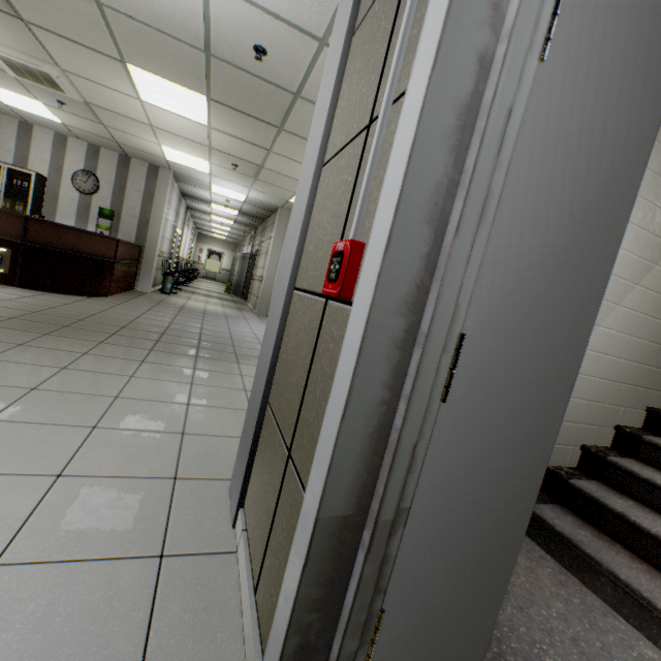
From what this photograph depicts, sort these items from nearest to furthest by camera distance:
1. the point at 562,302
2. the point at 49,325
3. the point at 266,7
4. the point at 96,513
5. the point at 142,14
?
the point at 562,302
the point at 96,513
the point at 266,7
the point at 142,14
the point at 49,325

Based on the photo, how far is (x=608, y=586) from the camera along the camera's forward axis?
1.59 metres

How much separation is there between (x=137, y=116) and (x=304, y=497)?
280 inches

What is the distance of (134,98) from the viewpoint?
5016 mm

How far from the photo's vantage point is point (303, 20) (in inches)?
109

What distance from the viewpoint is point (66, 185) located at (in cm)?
806

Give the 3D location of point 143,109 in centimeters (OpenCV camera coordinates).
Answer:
(-304, -357, 535)

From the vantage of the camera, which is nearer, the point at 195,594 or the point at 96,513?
the point at 195,594

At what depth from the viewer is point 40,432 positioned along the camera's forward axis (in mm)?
1833

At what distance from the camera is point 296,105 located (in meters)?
4.11

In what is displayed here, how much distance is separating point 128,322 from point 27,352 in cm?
211

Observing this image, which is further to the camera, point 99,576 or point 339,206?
point 99,576

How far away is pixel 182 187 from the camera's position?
10430 millimetres

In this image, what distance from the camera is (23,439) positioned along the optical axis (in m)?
1.74

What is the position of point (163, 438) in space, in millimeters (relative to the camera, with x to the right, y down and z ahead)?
(-1047, 677, 2074)

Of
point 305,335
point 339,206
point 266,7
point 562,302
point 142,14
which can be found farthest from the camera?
point 142,14

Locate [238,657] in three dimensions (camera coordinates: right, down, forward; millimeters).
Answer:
(-278, 982, 993)

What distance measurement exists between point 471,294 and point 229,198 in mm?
10994

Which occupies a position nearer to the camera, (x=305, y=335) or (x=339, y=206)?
(x=339, y=206)

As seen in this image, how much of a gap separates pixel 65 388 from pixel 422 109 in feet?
9.43

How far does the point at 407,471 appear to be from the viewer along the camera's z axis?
2.50ft

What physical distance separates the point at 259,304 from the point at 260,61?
7184mm

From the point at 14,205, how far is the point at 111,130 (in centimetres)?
322
